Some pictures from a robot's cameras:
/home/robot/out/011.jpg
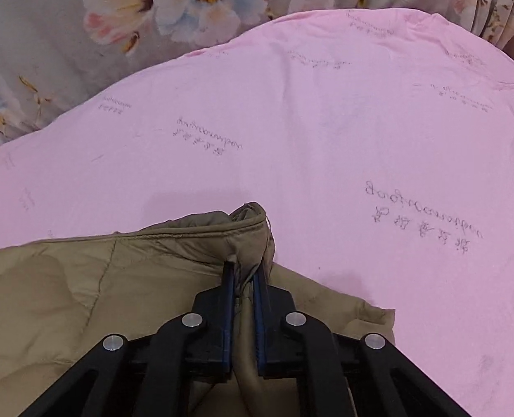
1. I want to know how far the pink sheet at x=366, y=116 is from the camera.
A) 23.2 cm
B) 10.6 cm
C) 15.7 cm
A
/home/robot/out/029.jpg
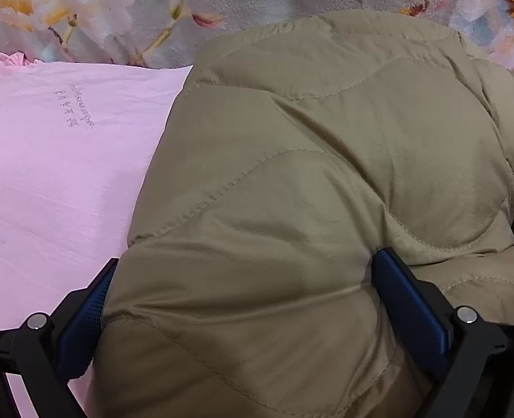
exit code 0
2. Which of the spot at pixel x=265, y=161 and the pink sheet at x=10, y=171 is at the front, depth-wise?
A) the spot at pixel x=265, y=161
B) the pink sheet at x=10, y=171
A
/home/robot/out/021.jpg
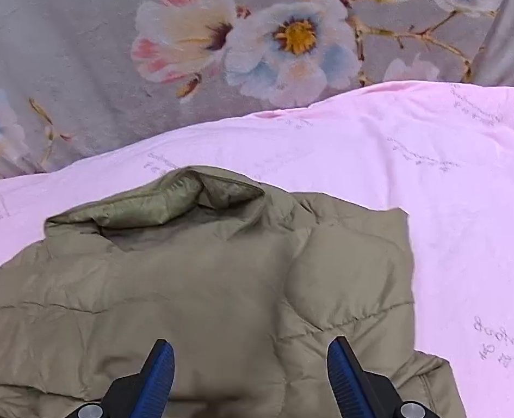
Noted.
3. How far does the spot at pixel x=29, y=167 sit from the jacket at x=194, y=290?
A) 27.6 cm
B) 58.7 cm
B
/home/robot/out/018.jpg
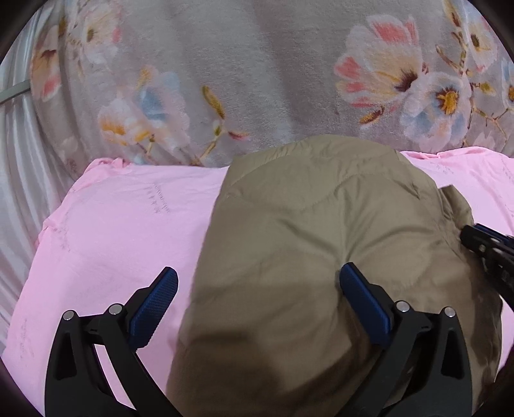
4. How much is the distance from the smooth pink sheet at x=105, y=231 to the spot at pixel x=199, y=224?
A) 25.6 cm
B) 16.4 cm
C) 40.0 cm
B
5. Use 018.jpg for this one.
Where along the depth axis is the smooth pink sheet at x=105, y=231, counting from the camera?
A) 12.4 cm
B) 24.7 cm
B
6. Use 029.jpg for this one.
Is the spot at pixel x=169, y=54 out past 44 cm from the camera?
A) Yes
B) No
B
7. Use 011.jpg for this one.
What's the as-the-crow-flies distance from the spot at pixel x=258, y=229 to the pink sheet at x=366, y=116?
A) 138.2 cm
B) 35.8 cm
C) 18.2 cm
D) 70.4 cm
C
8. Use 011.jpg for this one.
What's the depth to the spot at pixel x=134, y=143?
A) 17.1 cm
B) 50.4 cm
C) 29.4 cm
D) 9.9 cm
C
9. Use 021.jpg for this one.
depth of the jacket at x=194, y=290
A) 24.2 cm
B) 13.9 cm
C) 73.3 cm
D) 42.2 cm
A
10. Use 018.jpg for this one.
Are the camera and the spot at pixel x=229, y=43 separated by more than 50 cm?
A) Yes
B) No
B
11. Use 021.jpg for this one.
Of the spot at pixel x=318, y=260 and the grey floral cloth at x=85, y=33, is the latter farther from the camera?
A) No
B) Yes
B
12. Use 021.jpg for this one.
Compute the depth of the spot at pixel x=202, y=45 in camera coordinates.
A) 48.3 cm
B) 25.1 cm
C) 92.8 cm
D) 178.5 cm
A
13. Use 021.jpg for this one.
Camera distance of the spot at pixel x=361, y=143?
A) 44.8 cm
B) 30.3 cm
A
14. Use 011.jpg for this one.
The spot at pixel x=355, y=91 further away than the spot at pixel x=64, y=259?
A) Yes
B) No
A
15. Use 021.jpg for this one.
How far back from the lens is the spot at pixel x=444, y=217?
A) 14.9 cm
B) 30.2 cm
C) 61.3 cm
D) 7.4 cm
B
